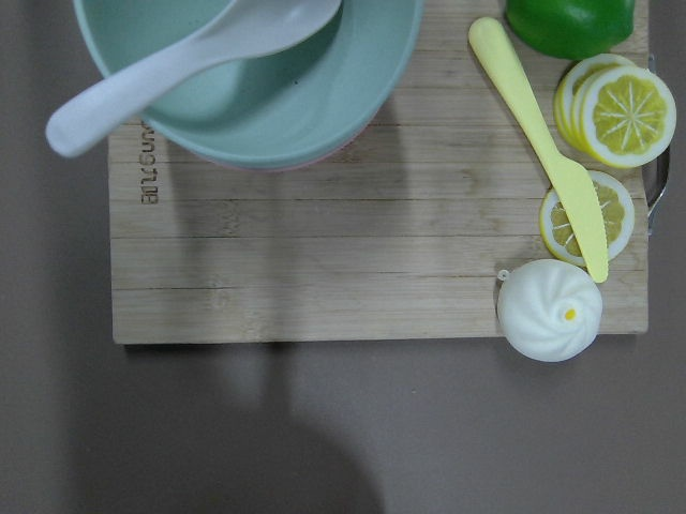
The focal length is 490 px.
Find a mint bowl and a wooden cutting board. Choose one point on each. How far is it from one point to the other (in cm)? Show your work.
Mint bowl: pixel (280, 111), depth: about 24.4 cm
Wooden cutting board: pixel (382, 241), depth: about 30.3 cm
Difference across the image: about 8.3 cm
Depth difference = 30.3 - 24.4 = 5.9 cm
Total distance = sqrt(difference across the image^2 + depth difference^2) = sqrt(8.3^2 + 5.9^2) = 10.2 cm
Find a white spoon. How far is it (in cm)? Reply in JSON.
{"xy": [251, 27], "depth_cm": 22.3}
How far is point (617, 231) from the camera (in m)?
0.304
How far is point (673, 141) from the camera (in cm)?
32.1
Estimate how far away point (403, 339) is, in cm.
31.8
